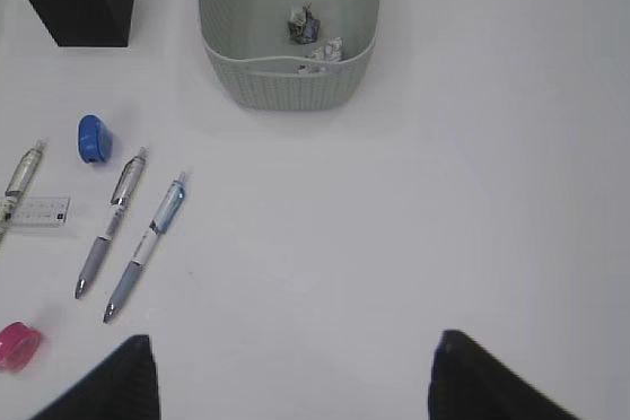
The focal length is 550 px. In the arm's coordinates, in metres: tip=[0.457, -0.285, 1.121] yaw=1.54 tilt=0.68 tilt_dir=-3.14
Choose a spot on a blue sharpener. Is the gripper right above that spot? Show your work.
Blue sharpener: at (94, 136)
Going straight down, the gripper lands at: (295, 366)
Offset right in the image: about -0.177 m
Offset up in the image: about 0.204 m
Image right, in the arm's axes = (cos(yaw), sin(yaw)) = (cos(1.54), sin(1.54)) = (0.031, 1.000)
Image up, in the arm's axes = (-sin(yaw), cos(yaw)) = (-1.000, 0.031)
Move = offset right * image right + offset up * image up = -0.177 * (0.031, 1.000) + 0.204 * (-1.000, 0.031) = (-0.209, -0.171) m
New position = tip + move = (0.457, -0.285) + (-0.209, -0.171) = (0.248, -0.456) m
Length of the move = sqrt((-0.209)^2 + (-0.171)^2) = 0.270 m
Lined up (within 0.02 m)? 0.270 >= 0.02, so no
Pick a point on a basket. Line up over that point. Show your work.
Basket: at (256, 61)
Going straight down, the gripper lands at: (295, 366)
Offset right in the image: about -0.027 m
Offset up in the image: about 0.238 m
Image right, in the arm's axes = (cos(yaw), sin(yaw)) = (cos(1.54), sin(1.54)) = (0.031, 1.000)
Image up, in the arm's axes = (-sin(yaw), cos(yaw)) = (-1.000, 0.031)
Move = offset right * image right + offset up * image up = -0.027 * (0.031, 1.000) + 0.238 * (-1.000, 0.031) = (-0.239, -0.020) m
New position = tip + move = (0.457, -0.285) + (-0.239, -0.020) = (0.218, -0.305) m
Length of the move = sqrt((-0.239)^2 + (-0.020)^2) = 0.240 m
Lined up before moving (within 0.02 m)? 0.240 >= 0.02, so no
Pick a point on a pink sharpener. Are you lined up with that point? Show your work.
Pink sharpener: at (16, 343)
Going straight down, the gripper lands at: (295, 366)
Offset right in the image: about -0.220 m
Offset up in the image: about 0.021 m
Image right, in the arm's axes = (cos(yaw), sin(yaw)) = (cos(1.54), sin(1.54)) = (0.031, 1.000)
Image up, in the arm's axes = (-sin(yaw), cos(yaw)) = (-1.000, 0.031)
Move = offset right * image right + offset up * image up = -0.220 * (0.031, 1.000) + 0.021 * (-1.000, 0.031) = (-0.028, -0.219) m
New position = tip + move = (0.457, -0.285) + (-0.028, -0.219) = (0.429, -0.504) m
Length of the move = sqrt((-0.028)^2 + (-0.219)^2) = 0.221 m
Lined up (within 0.02 m)? 0.221 >= 0.02, so no
